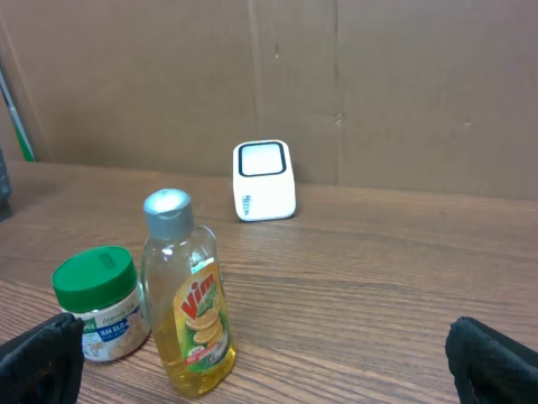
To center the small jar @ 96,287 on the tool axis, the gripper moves 0.144 m to the left and 0.114 m down.
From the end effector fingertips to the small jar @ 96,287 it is 0.246 m.
